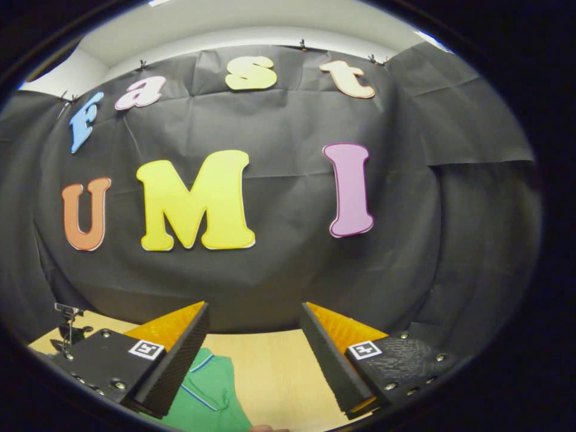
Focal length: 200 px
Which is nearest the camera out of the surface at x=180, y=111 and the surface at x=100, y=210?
surface at x=100, y=210
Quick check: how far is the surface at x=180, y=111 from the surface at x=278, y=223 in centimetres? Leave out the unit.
56.0
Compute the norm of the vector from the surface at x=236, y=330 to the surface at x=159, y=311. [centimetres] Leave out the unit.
26.5
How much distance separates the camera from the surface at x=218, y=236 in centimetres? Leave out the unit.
49.3
